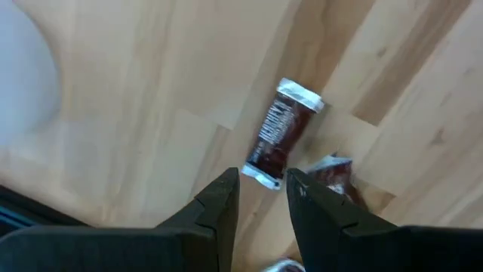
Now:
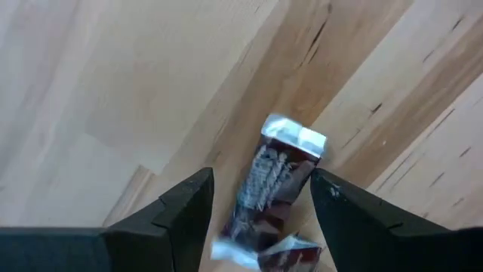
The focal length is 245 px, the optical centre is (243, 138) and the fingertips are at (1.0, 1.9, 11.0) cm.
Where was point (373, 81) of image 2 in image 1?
[376, 32]
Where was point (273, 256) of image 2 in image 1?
[317, 171]
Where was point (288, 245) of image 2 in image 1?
[327, 162]
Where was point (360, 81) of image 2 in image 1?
[365, 35]
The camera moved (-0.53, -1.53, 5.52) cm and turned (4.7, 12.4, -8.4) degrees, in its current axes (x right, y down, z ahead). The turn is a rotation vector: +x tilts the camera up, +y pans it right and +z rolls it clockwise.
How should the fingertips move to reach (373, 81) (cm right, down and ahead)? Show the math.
In image 1: (376, 32)
Lens distortion: small
Corrected for the turn = (376, 32) rotated by (-4.7, -12.4, 8.4) degrees = (322, 78)
Shift in x = 322 − 373 = -51 px
Pixels from centre = 322 − 243 = 79 px
Depth = (focal length × move right − pixels from centre × move ahead) / shift = (245 × (-0.53) − 79 × 5.52) / (-51) = (-129.85 − 436.08) / (-51) = -565.93 / (-51) = 11.1 cm
Right of the camera = (x − centre x) × depth / focal length = (373 − 243) × 11.1 / 245 = 5.9 cm
Down from the camera = (y − centre y) × depth / focal length = (81 − 138) × 11.1 / 245 = -2.6 cm
Offset = (right, down, depth) − fingertips = (5.9, -2.6, 11.1) − (1.0, 1.9, 11.0) = (4.9, -4.5, 0.1) cm
Between the fingers? no
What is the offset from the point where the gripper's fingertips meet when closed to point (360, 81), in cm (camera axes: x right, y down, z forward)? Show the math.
In image 1: (365, 35)
Lens distortion: small
Corrected for the turn = (365, 35) rotated by (-4.7, -12.4, 8.4) degrees = (313, 78)
Shift in x = 313 − 360 = -47 px
Pixels from centre = 313 − 243 = 70 px
Depth = (focal length × move right − pixels from centre × move ahead) / shift = (245 × (-0.53) − 70 × 5.52) / (-47) = (-129.85 − 386.4) / (-47) = -516.25 / (-47) = 11.0 cm
Right of the camera = (x − centre x) × depth / focal length = (360 − 243) × 11.0 / 245 = 5.3 cm
Down from the camera = (y − centre y) × depth / focal length = (81 − 138) × 11.0 / 245 = -2.6 cm
Offset = (right, down, depth) − fingertips = (5.3, -2.6, 11.0) − (1.0, 1.9, 11.0) = (4.3, -4.5, 0.0) cm
Between the fingers? no
